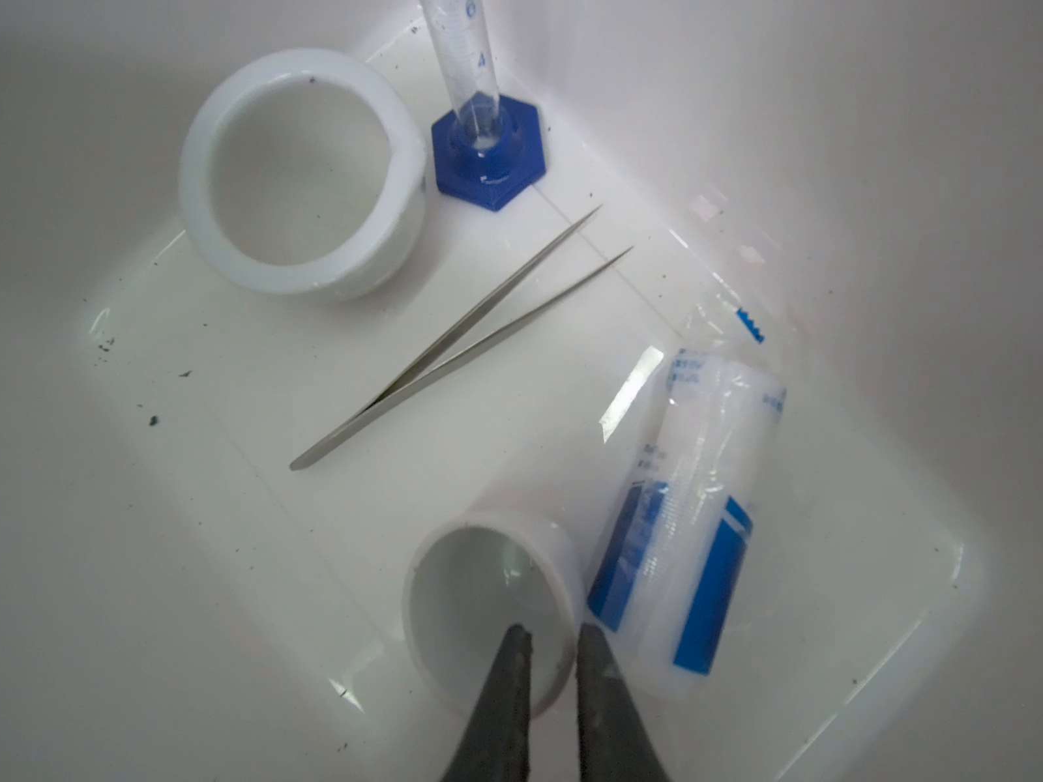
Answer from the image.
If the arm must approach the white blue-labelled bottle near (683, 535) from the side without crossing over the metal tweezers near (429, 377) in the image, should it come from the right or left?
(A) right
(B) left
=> A
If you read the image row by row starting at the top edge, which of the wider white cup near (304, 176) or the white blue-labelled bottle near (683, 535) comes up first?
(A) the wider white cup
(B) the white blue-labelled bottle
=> A
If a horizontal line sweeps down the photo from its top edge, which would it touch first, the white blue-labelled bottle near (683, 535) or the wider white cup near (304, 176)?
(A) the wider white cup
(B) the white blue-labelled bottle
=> A
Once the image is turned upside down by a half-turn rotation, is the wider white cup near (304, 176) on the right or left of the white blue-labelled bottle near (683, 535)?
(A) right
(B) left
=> A
